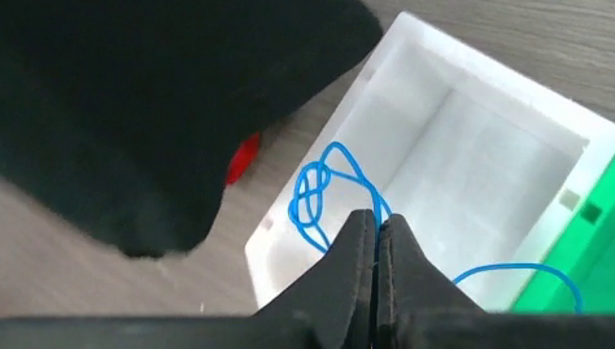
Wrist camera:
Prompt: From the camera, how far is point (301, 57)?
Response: The image puts point (301, 57) at a depth of 19.8 cm.

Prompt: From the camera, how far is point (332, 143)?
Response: The image puts point (332, 143) at a depth of 27.8 cm.

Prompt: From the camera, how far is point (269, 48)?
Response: The image puts point (269, 48) at a depth of 18.7 cm.

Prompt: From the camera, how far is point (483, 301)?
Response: The image puts point (483, 301) at a depth of 29.3 cm.

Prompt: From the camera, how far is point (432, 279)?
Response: The image puts point (432, 279) at a depth of 9.6 cm.

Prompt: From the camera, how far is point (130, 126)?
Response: The image puts point (130, 126) at a depth of 15.4 cm.

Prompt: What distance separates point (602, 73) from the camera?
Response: Point (602, 73) has a depth from the camera of 28.4 cm.

